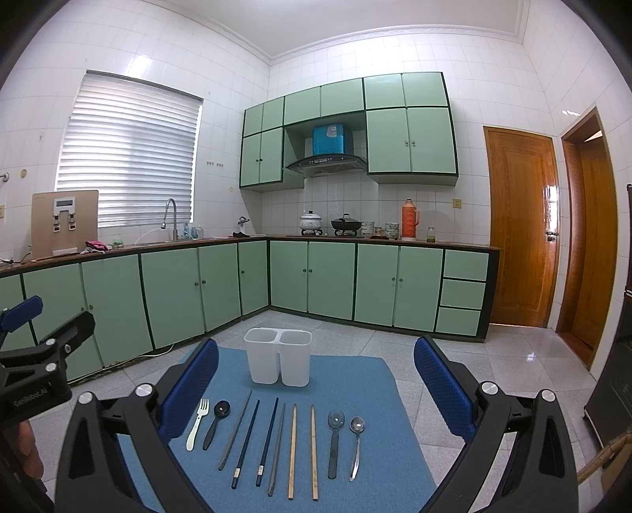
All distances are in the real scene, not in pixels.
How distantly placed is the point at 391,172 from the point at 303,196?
122.9cm

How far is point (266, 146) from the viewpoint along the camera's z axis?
243.0 cm

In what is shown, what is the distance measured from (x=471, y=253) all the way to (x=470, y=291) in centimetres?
29.8

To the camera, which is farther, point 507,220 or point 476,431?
point 507,220

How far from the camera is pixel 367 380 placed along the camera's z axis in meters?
0.558

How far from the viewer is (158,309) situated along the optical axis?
1.417 metres

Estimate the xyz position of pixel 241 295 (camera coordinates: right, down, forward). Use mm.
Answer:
(-694, 250, 2170)

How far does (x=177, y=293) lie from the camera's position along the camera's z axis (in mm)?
1544

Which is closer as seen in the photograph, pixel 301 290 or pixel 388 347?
pixel 388 347

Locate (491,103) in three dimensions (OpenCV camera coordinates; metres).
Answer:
(1.845, -1.746, 1.587)

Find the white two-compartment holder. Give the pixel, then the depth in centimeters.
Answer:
[279,361], 53.1 centimeters

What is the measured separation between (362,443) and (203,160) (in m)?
2.669

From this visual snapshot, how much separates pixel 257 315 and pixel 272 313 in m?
0.171

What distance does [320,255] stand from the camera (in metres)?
2.206

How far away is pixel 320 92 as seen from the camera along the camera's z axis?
2023 millimetres

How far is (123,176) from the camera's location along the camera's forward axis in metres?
1.433

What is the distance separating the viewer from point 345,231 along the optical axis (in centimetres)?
235.2

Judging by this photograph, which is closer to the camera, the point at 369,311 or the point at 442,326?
the point at 442,326

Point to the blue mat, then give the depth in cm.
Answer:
[356, 375], 58.3 cm
